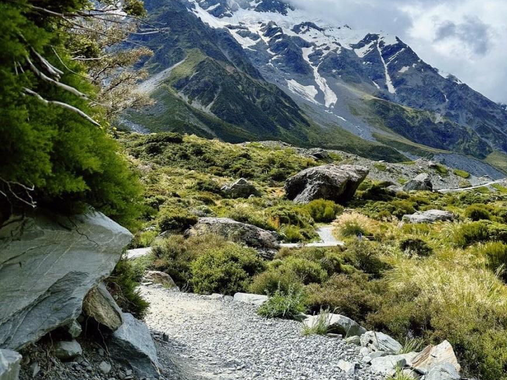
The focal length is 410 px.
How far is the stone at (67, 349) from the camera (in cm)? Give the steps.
Edges: (52, 350), (82, 350)
True size ≈ 31.4 cm
Apparent size = 82 - 52 = 30 px
Distance = focal length × true size / apparent size = 410 × 31.4 / 30 = 429.1 cm
